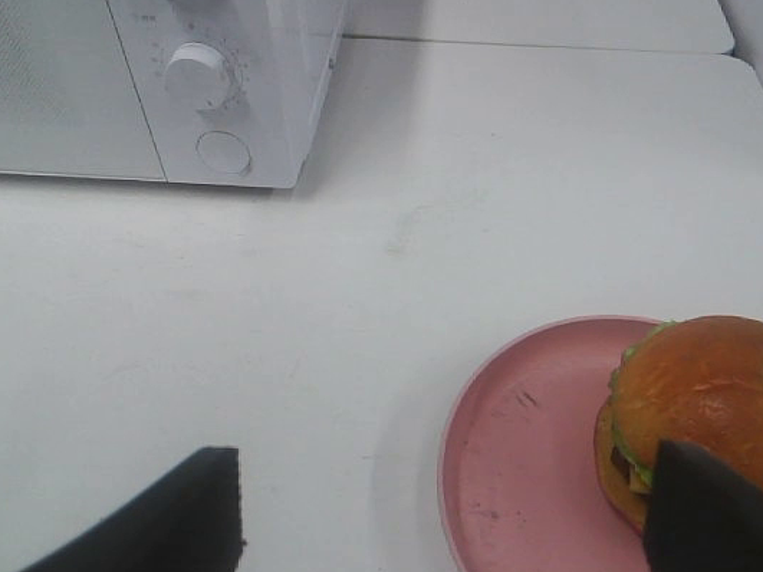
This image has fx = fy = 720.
side-to-side offset of the pink plate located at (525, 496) from fingertips
Give it in cm.
Answer:
right: 4.5
Along the gripper's axis, how far is the pink plate ahead of the jaws (cm)?
Answer:
20.9
Left or right of the gripper: the burger?
Answer:
right
Is the burger beyond where the jaws end up after a 30 cm advance along their pointing direction? Yes or no?
Answer:
no
Where is the pink plate vertically relative to where my hand is pointing, in the wrist camera image (cm)?
Answer:
down: 15.0
